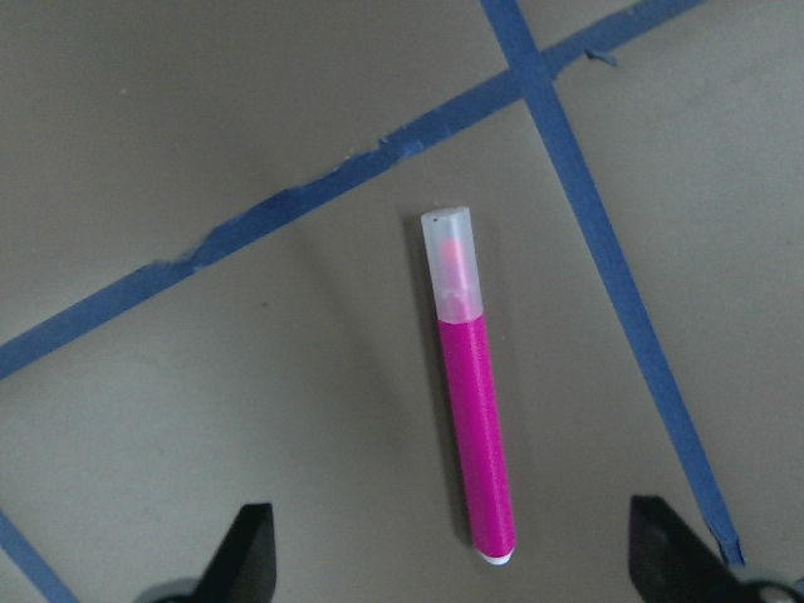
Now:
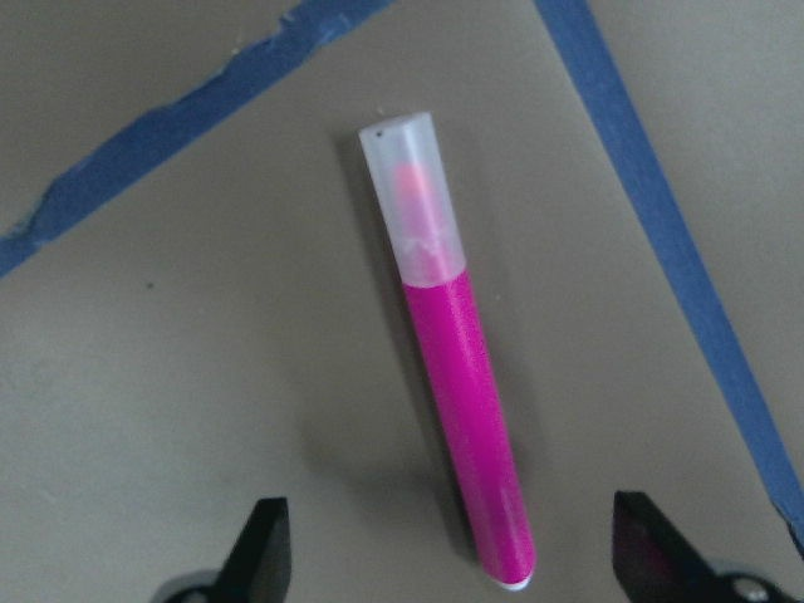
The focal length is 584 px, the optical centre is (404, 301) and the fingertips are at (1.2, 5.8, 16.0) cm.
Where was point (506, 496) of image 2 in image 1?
[498, 489]
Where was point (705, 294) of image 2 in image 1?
[654, 350]
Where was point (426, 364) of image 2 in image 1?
[448, 380]
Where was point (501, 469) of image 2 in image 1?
[496, 468]
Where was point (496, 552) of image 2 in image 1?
[486, 532]
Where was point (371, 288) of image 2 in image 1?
[415, 321]
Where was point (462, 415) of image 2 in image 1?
[471, 421]
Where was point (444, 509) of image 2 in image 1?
[448, 495]
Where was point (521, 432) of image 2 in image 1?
[512, 441]
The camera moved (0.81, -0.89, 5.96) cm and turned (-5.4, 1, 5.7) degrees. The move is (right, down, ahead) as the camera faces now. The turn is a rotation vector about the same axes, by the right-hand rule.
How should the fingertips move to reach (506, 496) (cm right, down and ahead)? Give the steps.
Match in image 1: (498, 489)
Lens distortion: small
Corrected for the turn = (498, 489) rotated by (5.4, -1, -5.7) degrees = (500, 420)
Shift in y = 420 - 496 = -76 px
Pixels from centre = 420 - 301 = 119 px
Depth = (focal length × move down - pixels from centre × move ahead) / shift = (584 × (-0.89) - 119 × 5.96) / (-76) = (-519.76 - 709.24) / (-76) = -1229 / (-76) = 16.2 cm
Right of the camera = (x - centre x) × depth / focal length = (506 - 404) × 16.2 / 584 = 2.8 cm
Down from the camera = (y - centre y) × depth / focal length = (496 - 301) × 16.2 / 584 = 5.4 cm
From the fingertips = (right, down, depth) - fingertips = (2.8, 5.4, 16.2) - (1.2, 5.8, 16.0) = (1.6, -0.4, 0.2) cm
Is that point where the fingertips would close? yes
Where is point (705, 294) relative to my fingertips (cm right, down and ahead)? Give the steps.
Match in image 1: (654, 350)
Lens distortion: small
Corrected for the turn = (654, 350) rotated by (5.4, -1, -5.7) degrees = (643, 270)
Shift in x = 643 - 705 = -62 px
Pixels from centre = 643 - 404 = 239 px
Depth = (focal length × move right - pixels from centre × move ahead) / shift = (584 × 0.81 - 239 × 5.96) / (-62) = (473.04 - 1424.44) / (-62) = -951.4 / (-62) = 15.3 cm
Right of the camera = (x - centre x) × depth / focal length = (705 - 404) × 15.3 / 584 = 7.9 cm
Down from the camera = (y - centre y) × depth / focal length = (294 - 301) × 15.3 / 584 = -0.2 cm
From the fingertips = (right, down, depth) - fingertips = (7.9, -0.2, 15.3) - (1.2, 5.8, 16.0) = (6.7, -6.0, -0.7) cm
Is that point where the fingertips would close? no
